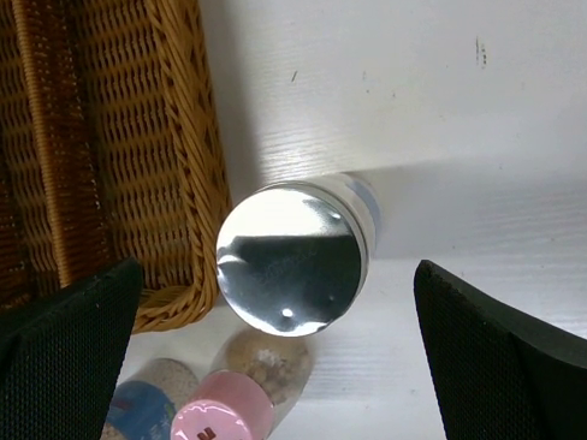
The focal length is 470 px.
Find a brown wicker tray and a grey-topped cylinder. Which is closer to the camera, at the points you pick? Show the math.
Brown wicker tray: pixel (60, 55), depth ≈ 32.1 cm
Grey-topped cylinder: pixel (296, 244), depth ≈ 17.1 cm
Depths: 17.1 < 32.1
Closer: grey-topped cylinder
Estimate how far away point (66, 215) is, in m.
0.307
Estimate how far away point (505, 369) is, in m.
0.082
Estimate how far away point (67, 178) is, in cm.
31.3
